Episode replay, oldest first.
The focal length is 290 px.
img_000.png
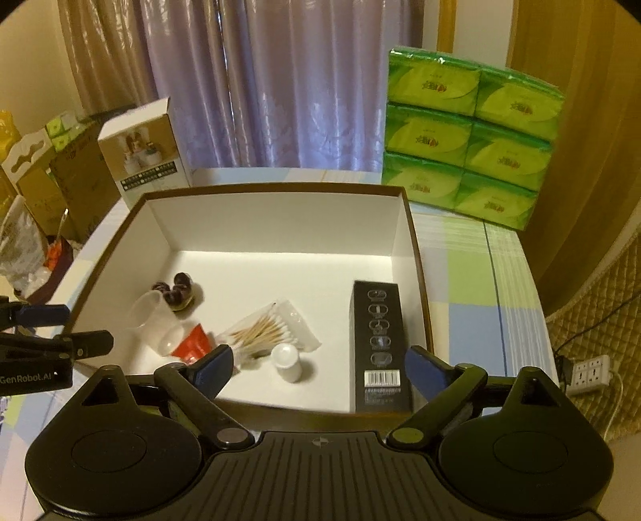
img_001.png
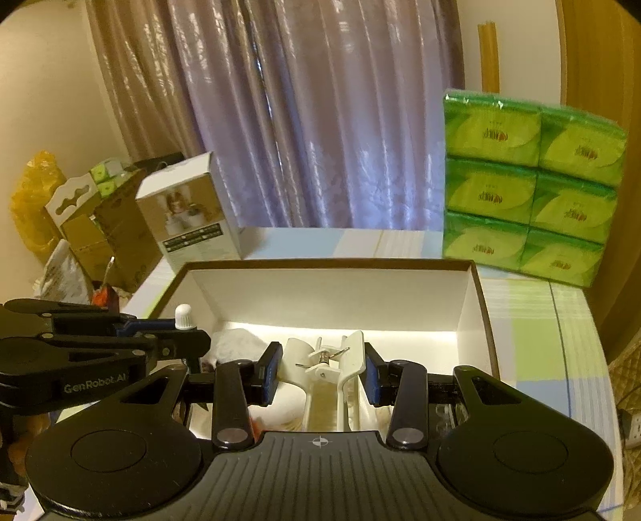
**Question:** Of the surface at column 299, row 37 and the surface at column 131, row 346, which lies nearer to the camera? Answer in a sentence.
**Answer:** Of the surface at column 299, row 37 and the surface at column 131, row 346, the lower depth value goes to the surface at column 131, row 346.

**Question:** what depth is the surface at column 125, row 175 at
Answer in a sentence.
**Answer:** The camera depth at the surface at column 125, row 175 is 108.6 cm.

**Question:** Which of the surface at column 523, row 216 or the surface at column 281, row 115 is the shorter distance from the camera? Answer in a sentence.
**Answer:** Of the surface at column 523, row 216 and the surface at column 281, row 115, the camera is closer to the surface at column 523, row 216.

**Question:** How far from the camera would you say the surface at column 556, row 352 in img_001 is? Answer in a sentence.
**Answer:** The z-distance from the camera to the surface at column 556, row 352 in img_001 is 28.6 cm.

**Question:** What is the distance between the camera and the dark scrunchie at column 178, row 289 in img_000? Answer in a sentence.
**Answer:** The dark scrunchie at column 178, row 289 in img_000 lies at roughly 34.8 cm from the camera.

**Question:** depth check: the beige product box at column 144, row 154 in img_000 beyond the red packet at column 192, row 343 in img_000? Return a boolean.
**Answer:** True

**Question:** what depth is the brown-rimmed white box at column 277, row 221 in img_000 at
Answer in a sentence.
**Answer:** The brown-rimmed white box at column 277, row 221 in img_000 has a depth from the camera of 37.4 cm.

